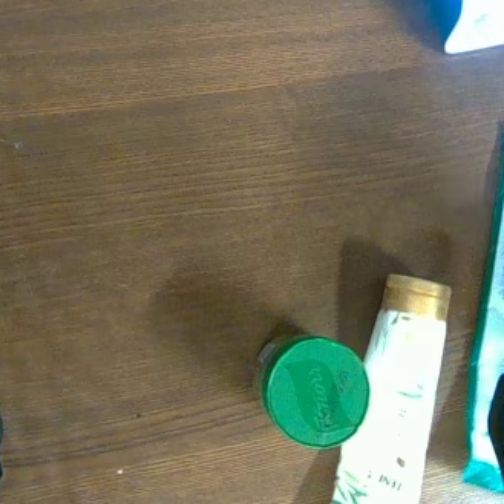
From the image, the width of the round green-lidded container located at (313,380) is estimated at 7 centimetres.
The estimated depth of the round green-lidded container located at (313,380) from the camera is 31 centimetres.
